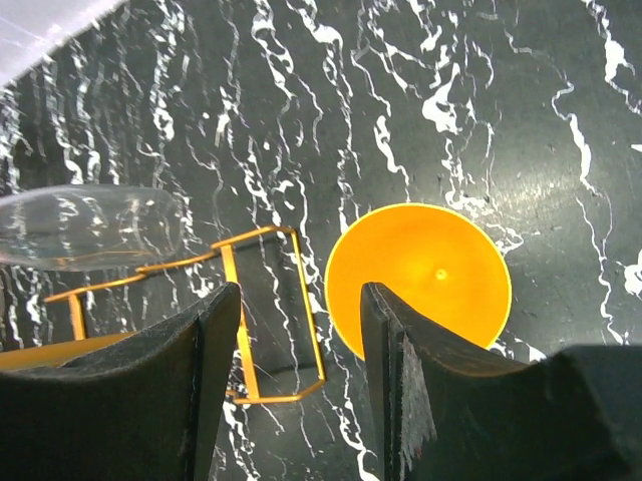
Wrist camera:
distance from camera to the spot at <180, 324> (mm):
96
nearer to lens (the spot at <357, 367> / the spot at <148, 155>):
spot at <357, 367>
viewer distance to the spot at <76, 82> (mm):
530
the spot at <432, 187> camera depth (mm):
338
the spot at <563, 188> depth value (mm):
298
